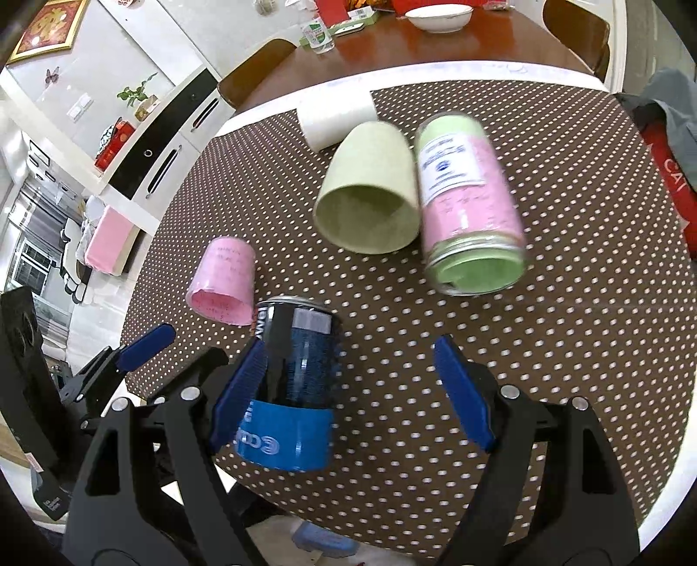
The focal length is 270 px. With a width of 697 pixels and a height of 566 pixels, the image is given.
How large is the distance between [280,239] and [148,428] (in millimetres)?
247

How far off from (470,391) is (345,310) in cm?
15.3

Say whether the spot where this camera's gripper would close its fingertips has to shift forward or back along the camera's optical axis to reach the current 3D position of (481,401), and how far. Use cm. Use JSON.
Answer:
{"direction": "back", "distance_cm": 5.9}

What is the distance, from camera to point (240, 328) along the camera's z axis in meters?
0.26

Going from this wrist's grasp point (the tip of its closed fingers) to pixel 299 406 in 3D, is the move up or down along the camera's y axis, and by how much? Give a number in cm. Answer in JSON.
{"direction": "down", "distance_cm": 4.7}

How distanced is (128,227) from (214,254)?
2935 mm

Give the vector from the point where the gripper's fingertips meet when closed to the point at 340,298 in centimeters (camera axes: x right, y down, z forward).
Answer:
(-1.1, -1.1, 10.0)

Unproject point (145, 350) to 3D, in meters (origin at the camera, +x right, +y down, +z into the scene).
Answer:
(-0.159, 0.063, 0.155)

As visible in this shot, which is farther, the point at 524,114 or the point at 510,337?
the point at 524,114

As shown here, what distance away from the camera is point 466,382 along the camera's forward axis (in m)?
0.08

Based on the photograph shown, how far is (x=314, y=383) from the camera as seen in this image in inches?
6.21

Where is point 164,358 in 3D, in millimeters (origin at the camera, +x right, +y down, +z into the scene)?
(-258, 125, 290)

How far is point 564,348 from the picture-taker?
14.1 cm

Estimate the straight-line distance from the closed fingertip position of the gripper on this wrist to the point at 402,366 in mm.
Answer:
76

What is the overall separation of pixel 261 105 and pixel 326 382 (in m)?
0.60

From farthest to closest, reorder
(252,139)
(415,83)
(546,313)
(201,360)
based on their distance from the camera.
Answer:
(252,139) > (415,83) > (546,313) > (201,360)

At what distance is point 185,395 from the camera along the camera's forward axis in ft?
0.22

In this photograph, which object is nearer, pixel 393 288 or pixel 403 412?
pixel 403 412

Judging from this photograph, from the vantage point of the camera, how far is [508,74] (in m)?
0.28

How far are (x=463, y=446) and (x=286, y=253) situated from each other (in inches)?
9.40

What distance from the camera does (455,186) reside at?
0.15 meters

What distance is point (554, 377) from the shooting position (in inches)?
5.35

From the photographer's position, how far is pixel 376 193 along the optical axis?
225mm

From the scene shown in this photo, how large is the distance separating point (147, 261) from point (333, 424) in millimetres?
474

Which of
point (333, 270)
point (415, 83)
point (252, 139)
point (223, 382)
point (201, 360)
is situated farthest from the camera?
point (252, 139)

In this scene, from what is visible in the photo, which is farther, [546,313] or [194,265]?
[194,265]

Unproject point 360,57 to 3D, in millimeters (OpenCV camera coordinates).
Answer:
(20, -465, 461)
